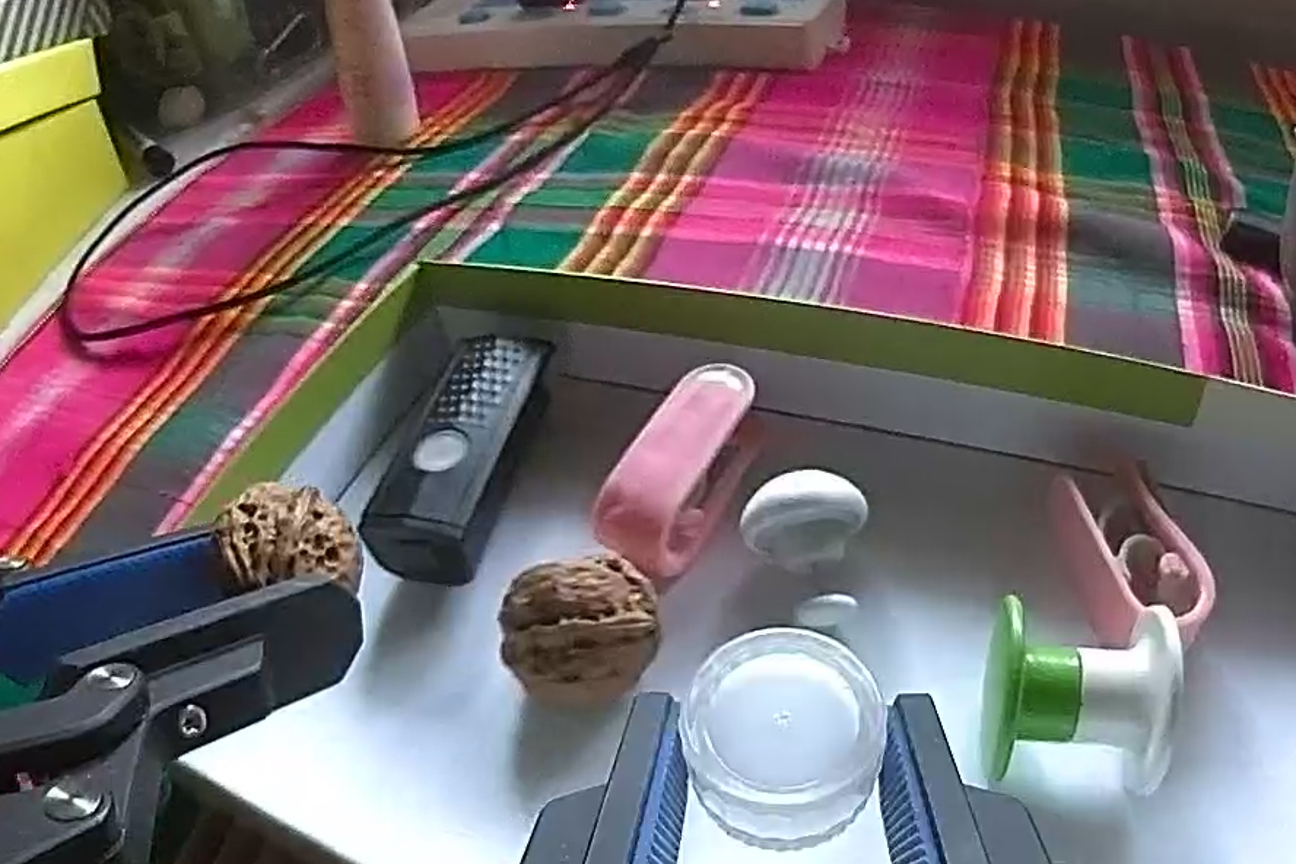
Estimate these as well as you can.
how wide would u say the walnut located at (580, 621) is
Use cm. Digits only. -> 2.9
Out of the power strip and the walnut located at (580, 621), which one is the farther away? -> power strip
Please estimate how far the walnut located at (580, 621) lies from the power strip located at (775, 21). Use cm. Digits only. -> 32.8
